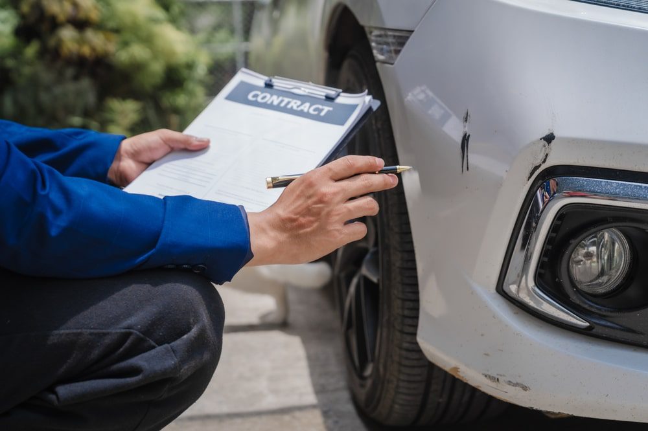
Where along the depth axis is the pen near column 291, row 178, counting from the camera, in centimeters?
109.8 cm
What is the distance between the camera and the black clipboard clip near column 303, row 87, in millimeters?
1246 mm
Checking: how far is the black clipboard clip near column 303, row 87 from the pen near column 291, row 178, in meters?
0.187 m
